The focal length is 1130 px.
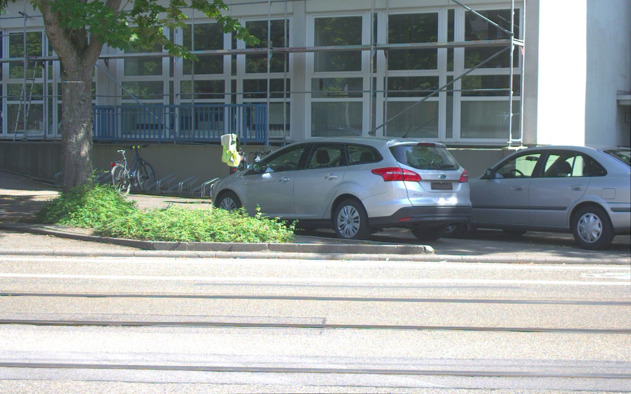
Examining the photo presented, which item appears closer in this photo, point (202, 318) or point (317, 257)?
point (202, 318)

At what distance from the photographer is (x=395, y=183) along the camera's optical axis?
1489 cm

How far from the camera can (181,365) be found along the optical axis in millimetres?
7107

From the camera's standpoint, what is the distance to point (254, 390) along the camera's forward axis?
6.55 m

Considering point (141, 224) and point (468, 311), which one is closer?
point (468, 311)

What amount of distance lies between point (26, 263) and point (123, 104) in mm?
15510

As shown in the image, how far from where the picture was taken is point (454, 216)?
594 inches

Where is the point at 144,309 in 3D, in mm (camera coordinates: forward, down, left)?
(9519, 976, 1427)

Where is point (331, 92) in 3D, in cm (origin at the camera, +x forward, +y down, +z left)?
(2614, -232, -41)

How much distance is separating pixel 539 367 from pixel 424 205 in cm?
765

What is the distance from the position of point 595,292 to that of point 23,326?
17.9ft

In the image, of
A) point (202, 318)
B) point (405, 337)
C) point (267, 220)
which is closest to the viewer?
point (405, 337)

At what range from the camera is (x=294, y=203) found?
637 inches

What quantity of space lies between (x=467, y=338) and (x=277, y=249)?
5.85 metres

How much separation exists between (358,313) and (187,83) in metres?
18.6

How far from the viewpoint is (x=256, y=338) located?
8328 millimetres

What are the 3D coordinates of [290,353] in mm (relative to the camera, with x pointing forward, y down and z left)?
(7677, 1090, 158)

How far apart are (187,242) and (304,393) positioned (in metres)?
7.88

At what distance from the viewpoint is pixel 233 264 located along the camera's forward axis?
1364cm

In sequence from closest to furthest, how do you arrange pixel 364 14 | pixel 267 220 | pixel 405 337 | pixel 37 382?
pixel 37 382 → pixel 405 337 → pixel 267 220 → pixel 364 14

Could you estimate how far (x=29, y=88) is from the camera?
3086 centimetres

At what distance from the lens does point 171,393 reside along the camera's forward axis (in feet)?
21.1

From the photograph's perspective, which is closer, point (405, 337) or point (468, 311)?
point (405, 337)
